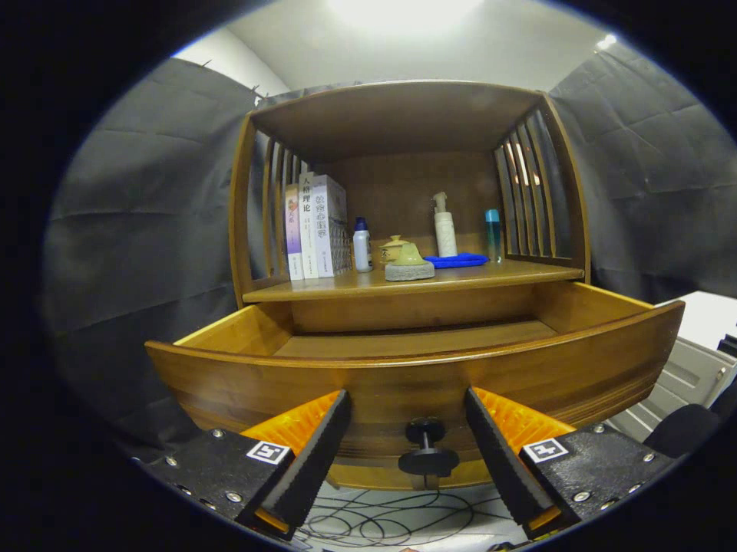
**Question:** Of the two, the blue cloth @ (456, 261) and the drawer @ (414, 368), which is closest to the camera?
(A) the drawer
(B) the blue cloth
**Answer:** (A) the drawer

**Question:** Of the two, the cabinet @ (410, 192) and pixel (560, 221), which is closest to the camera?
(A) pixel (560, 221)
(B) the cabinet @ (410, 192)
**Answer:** (A) pixel (560, 221)

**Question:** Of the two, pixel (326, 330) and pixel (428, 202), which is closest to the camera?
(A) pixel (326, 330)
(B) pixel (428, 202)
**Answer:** (A) pixel (326, 330)

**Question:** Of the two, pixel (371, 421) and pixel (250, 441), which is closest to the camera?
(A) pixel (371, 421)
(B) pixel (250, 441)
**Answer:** (B) pixel (250, 441)

